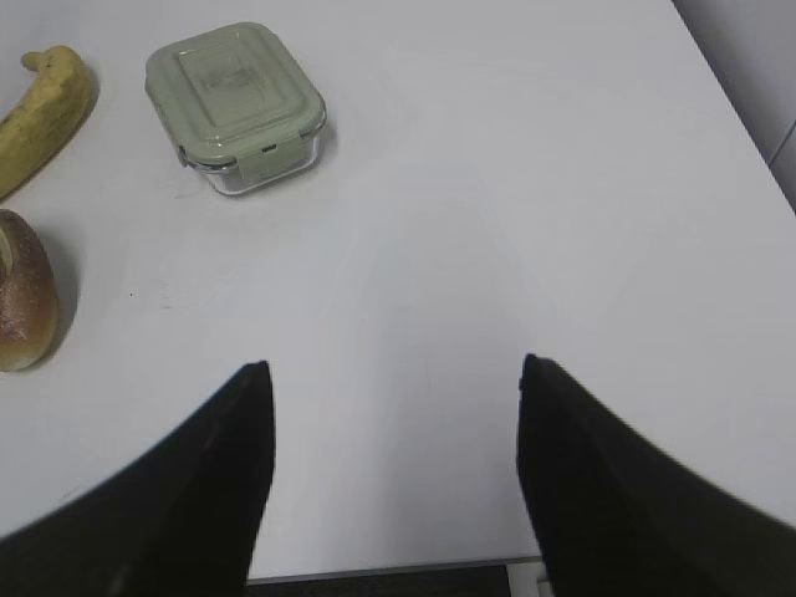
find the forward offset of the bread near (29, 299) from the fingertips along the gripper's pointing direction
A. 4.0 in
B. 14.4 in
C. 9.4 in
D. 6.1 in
C.

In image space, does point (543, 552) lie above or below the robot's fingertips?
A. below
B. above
A.

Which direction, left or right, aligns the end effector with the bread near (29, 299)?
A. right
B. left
B.

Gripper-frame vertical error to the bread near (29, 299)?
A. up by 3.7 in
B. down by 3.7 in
B.

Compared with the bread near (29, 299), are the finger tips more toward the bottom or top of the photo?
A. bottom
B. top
A.

